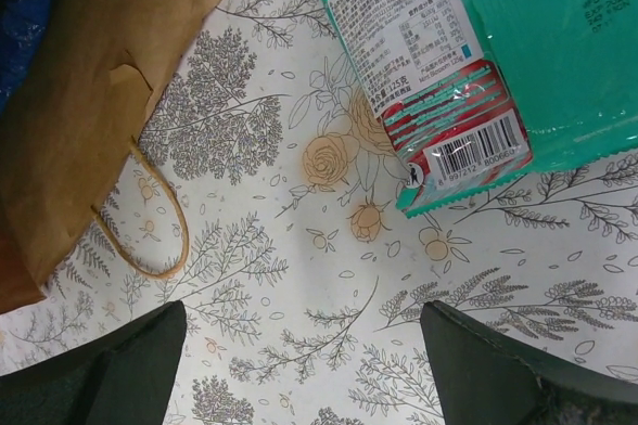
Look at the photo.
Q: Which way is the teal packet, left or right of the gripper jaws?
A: From what I can see, right.
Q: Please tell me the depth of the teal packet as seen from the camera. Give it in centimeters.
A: About 14.5cm.
